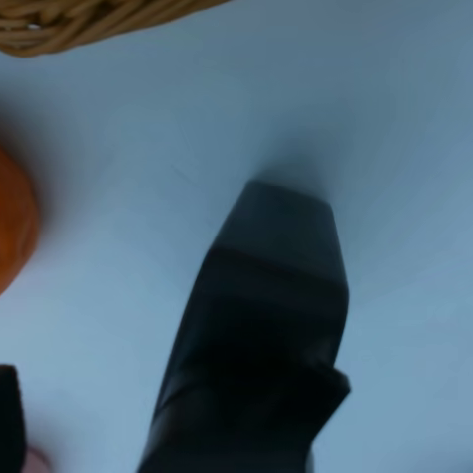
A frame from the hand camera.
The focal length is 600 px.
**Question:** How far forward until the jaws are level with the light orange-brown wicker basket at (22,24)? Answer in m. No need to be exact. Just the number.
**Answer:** 0.09

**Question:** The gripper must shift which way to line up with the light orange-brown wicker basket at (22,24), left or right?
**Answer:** left

